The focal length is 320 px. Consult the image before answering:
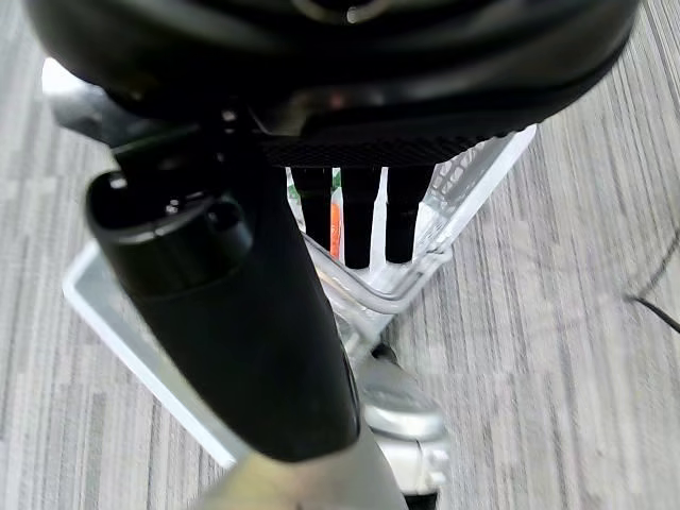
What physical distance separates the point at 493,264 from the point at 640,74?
53.3 centimetres

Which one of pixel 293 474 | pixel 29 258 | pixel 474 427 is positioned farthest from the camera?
pixel 29 258

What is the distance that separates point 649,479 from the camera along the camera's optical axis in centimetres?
52.9

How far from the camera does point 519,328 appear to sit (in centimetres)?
60.6

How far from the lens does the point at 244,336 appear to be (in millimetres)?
61

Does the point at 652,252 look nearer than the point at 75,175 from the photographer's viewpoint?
Yes

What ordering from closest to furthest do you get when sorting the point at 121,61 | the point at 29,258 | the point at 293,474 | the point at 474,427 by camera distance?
1. the point at 121,61
2. the point at 293,474
3. the point at 474,427
4. the point at 29,258

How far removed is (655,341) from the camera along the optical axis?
57.3 cm

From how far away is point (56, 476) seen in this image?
638 mm

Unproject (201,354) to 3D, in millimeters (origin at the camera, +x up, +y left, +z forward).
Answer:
(-17, 26, 61)

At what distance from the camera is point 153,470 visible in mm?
620

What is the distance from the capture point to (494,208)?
2.146 feet

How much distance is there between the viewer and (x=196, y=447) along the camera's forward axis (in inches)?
24.46

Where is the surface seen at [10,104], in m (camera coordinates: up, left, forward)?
(0.454, 0.924, 0.881)

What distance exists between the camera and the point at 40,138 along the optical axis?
83.4 centimetres

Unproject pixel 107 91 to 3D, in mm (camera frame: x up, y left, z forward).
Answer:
(27, 36, 49)

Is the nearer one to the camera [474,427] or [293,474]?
[293,474]

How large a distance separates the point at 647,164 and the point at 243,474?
878 mm

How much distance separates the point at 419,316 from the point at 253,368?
23.48 inches

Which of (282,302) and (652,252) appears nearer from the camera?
(282,302)

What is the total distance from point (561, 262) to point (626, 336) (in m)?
0.17

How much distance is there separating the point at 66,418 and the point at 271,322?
871 millimetres

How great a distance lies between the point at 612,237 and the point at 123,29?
0.80 m
